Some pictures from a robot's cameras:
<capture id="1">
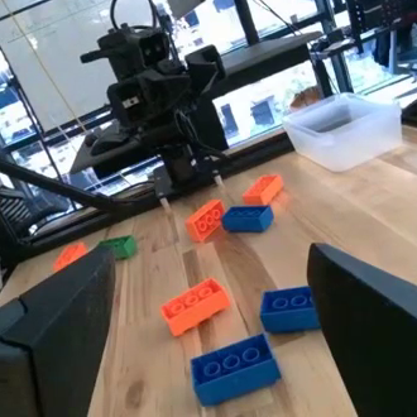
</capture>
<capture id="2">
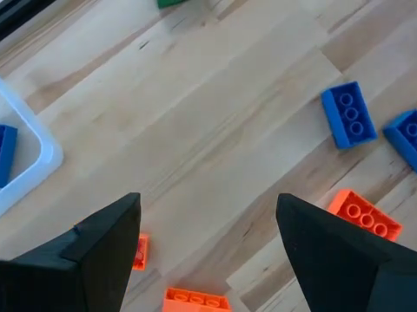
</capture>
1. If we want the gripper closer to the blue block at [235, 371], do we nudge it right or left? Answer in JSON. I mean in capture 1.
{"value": "right"}
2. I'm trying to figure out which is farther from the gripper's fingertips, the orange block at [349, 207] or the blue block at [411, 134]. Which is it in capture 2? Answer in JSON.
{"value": "blue block"}
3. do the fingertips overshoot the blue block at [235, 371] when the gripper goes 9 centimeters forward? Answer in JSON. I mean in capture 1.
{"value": false}
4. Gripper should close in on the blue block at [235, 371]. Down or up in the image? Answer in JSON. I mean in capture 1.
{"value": "down"}
